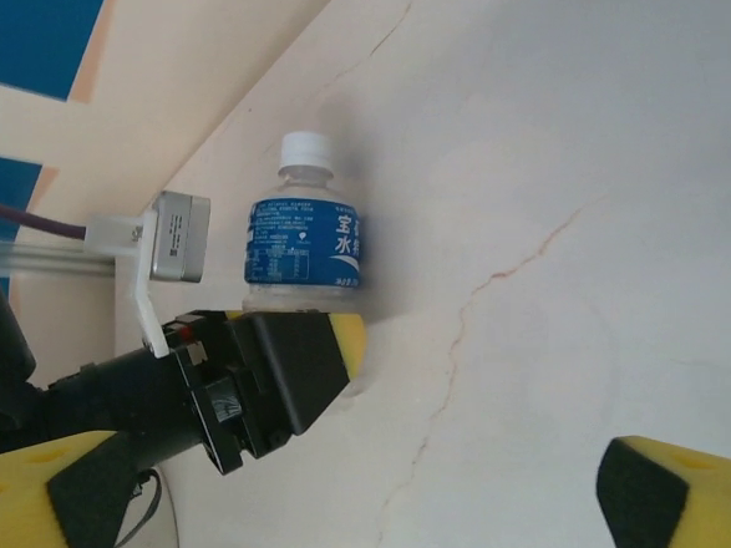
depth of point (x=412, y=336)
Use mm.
Approximately 263 millimeters.
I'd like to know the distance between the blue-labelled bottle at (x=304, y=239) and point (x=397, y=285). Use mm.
About 58 millimeters, straight-line.
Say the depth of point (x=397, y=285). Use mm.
It's roughly 274 millimeters from the lens.
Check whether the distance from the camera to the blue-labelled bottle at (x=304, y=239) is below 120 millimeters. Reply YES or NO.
NO
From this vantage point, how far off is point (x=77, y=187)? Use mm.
566 millimeters.
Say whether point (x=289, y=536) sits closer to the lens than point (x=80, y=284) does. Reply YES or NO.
YES
